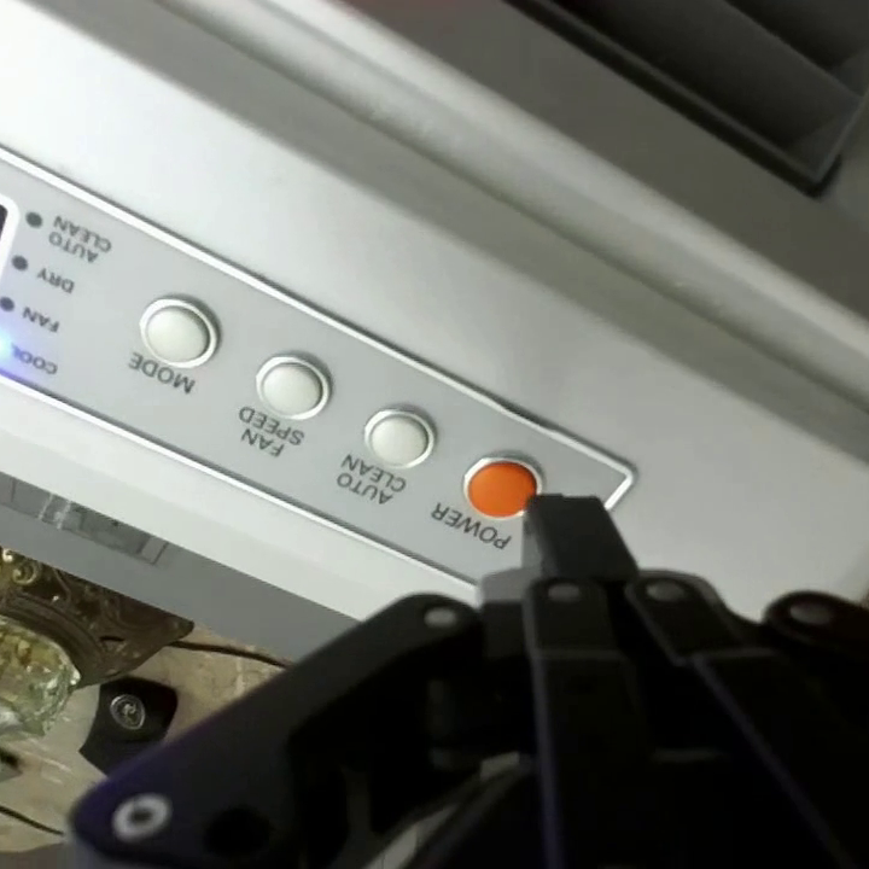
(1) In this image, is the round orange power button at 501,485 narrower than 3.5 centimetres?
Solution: Yep
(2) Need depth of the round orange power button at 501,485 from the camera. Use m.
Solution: 0.197 metres
